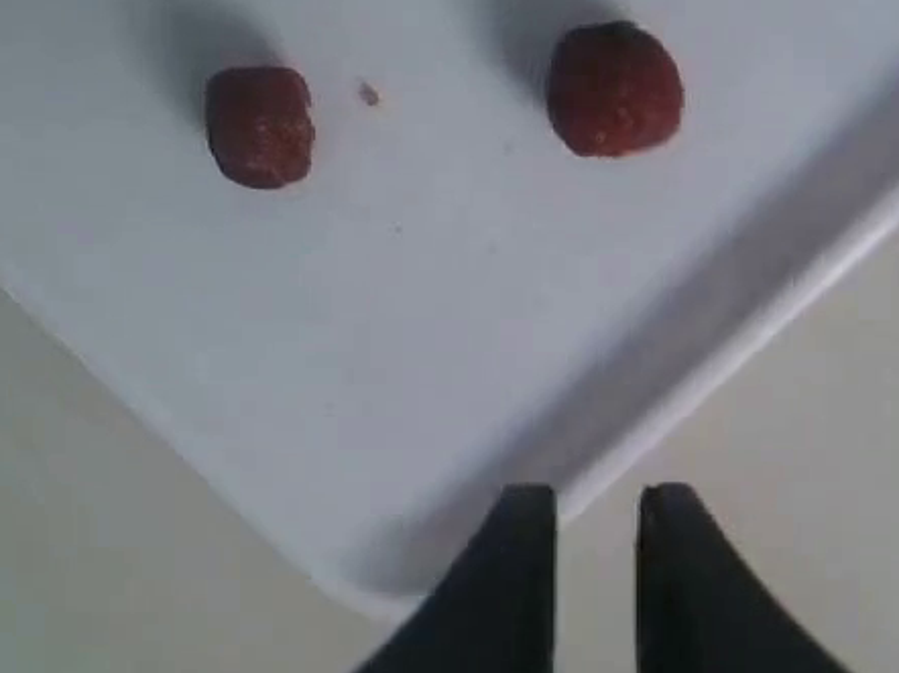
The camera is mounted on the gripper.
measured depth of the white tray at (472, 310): 226 mm.
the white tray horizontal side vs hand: Left.
